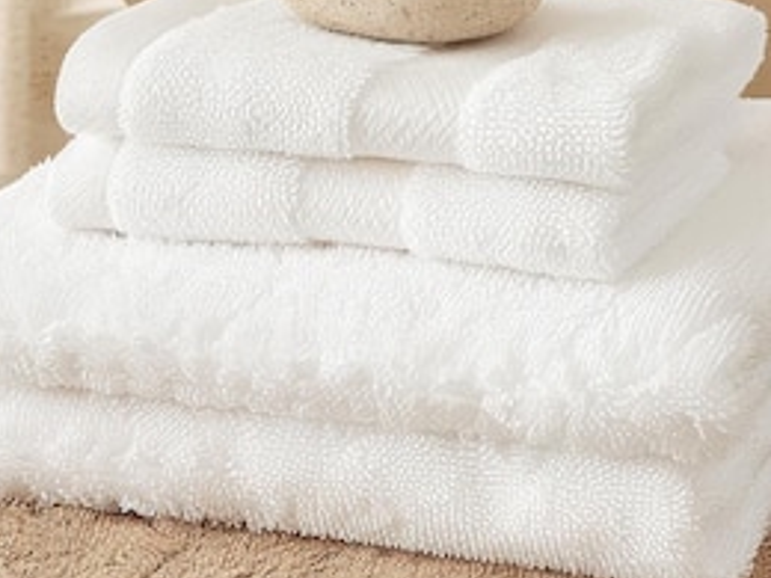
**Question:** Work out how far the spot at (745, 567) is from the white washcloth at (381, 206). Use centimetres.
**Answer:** That's roughly 13.0 cm.

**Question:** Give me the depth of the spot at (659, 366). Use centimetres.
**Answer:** Maybe 106.8 cm.

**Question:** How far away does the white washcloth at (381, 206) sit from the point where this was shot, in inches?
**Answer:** Maybe 43.5 in.

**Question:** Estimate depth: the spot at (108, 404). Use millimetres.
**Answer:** Close to 1122 mm.

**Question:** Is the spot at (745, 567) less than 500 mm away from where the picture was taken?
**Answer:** No

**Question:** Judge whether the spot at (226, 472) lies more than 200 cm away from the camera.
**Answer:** No

